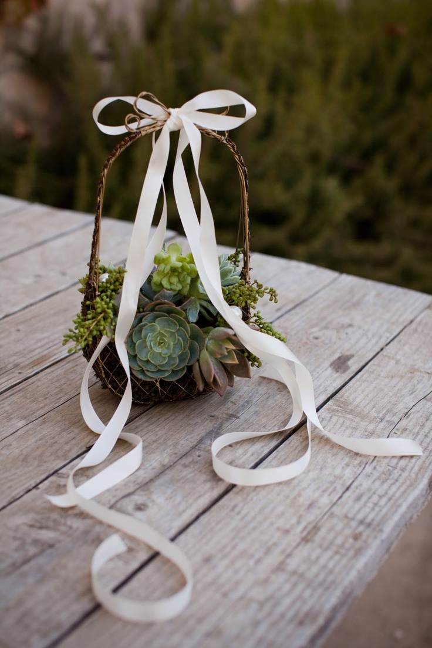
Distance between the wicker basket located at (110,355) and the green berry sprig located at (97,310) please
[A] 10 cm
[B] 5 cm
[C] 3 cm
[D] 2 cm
[B]
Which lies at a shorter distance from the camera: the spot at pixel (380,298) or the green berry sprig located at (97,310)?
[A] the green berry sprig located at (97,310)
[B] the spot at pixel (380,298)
[A]
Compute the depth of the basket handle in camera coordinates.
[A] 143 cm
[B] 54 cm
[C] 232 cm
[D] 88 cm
[D]
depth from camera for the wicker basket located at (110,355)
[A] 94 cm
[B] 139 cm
[A]
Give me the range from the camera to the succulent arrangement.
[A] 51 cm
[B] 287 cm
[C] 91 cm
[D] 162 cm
[C]
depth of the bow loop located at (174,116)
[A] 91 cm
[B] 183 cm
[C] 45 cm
[A]
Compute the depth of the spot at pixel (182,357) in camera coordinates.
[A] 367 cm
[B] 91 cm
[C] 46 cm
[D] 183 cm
[B]
